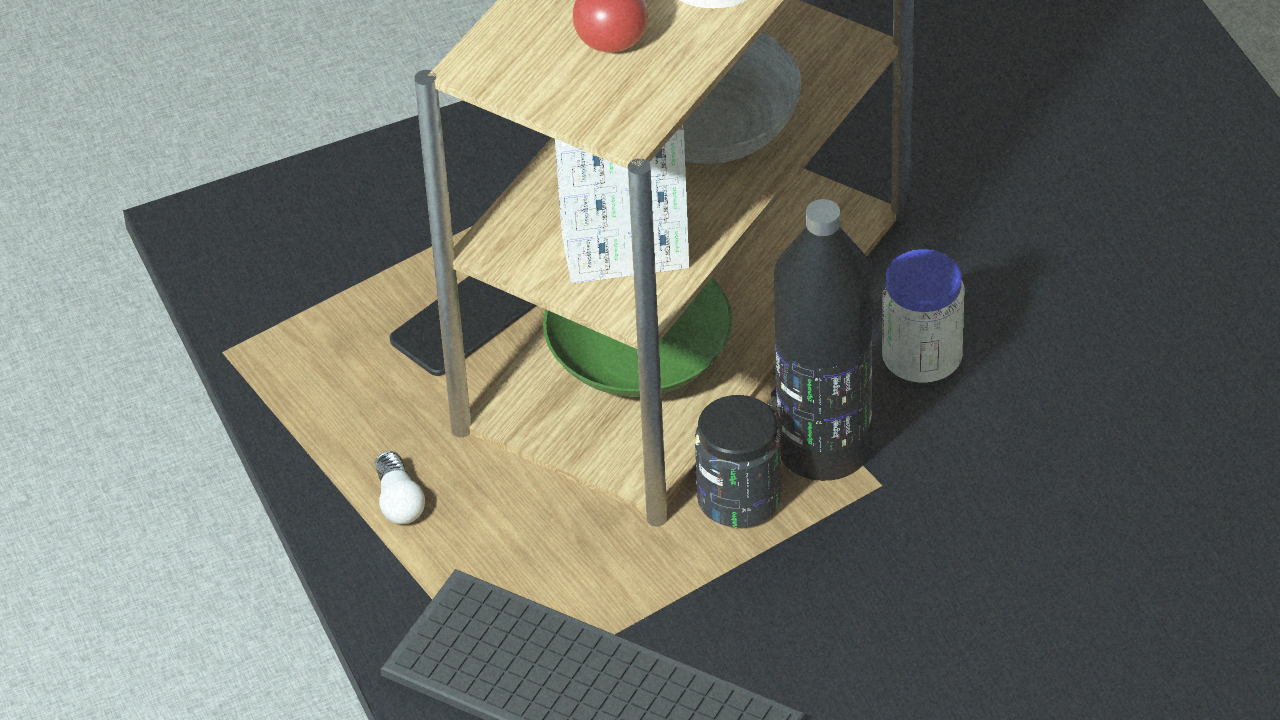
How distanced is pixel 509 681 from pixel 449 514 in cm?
22.0

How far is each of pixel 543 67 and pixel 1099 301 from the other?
27.45 inches

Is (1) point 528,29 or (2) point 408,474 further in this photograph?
(2) point 408,474

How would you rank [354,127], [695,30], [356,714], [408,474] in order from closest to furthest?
[695,30]
[408,474]
[356,714]
[354,127]

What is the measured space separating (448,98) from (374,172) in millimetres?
1140

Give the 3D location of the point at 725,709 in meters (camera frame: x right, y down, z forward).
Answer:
(0.075, 0.307, 3.629)

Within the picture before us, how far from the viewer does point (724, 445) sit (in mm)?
3718

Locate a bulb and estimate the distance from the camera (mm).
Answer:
(398, 490), 3782 mm

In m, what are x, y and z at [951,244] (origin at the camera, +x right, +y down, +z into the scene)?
(0.304, -0.113, 4.026)

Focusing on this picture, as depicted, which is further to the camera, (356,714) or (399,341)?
(356,714)

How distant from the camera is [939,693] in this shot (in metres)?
3.65

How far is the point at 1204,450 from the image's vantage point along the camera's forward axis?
383.5 centimetres

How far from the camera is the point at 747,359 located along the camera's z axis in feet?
12.86

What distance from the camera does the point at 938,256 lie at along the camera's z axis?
3859 mm

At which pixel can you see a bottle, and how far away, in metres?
[823, 349], 3.694 metres

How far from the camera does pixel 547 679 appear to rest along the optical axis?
3.66 metres

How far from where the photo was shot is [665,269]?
369.0cm

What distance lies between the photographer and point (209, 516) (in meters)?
4.79

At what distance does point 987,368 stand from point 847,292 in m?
0.30
